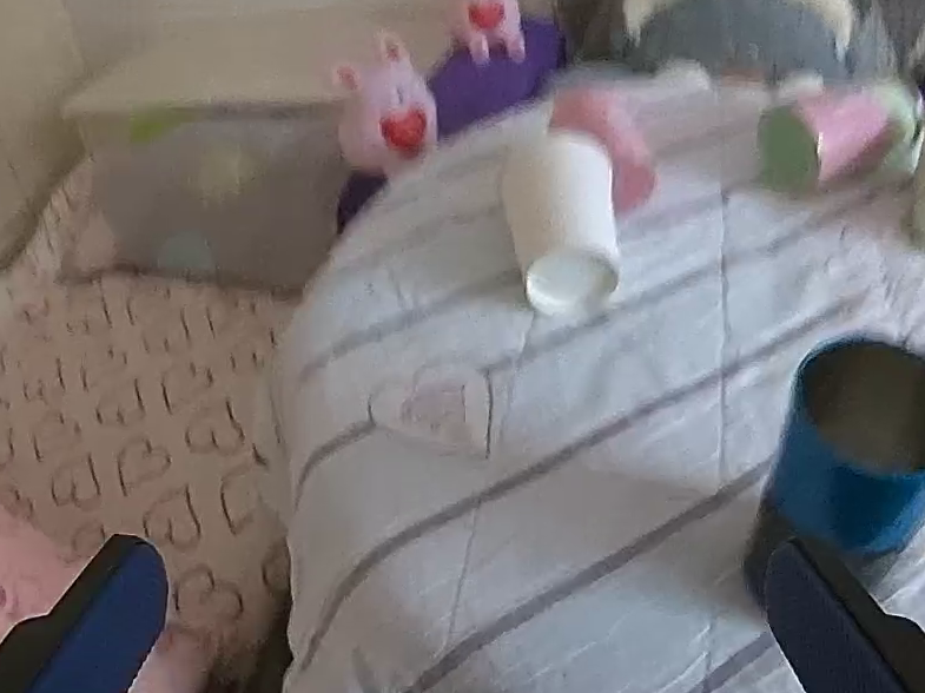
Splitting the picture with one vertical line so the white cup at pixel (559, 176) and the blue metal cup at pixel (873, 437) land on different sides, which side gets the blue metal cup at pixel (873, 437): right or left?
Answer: right
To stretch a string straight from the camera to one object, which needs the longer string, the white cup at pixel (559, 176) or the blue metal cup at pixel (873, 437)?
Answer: the white cup
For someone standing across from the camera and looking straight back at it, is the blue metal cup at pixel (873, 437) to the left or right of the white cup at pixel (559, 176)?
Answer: left
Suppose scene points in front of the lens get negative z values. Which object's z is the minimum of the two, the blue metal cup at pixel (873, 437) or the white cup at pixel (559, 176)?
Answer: the white cup
